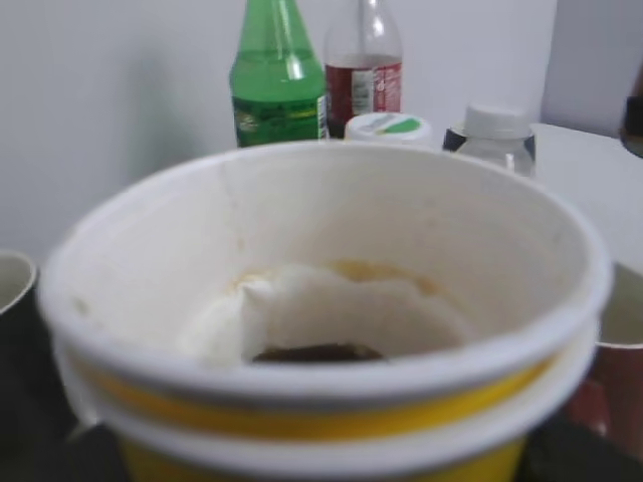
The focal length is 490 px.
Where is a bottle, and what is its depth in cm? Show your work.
Position in the image: (277, 80)
Edges: (230, 75), (320, 65)
Apparent size = √((320 − 230)² + (75 − 65)²) = 91 px
Physical size ≈ 5.6 cm
Distance = focal length × physical size / apparent size = 490 × 5.6 / 91 = 30.2 cm
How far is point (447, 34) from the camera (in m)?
0.569
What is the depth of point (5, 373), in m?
0.229
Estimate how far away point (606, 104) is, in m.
0.709
